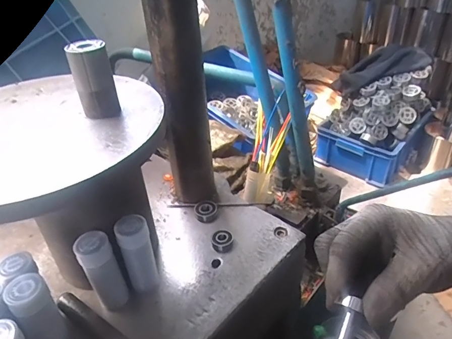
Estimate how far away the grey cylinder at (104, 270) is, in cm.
40.9
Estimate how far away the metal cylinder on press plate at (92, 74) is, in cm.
37.6
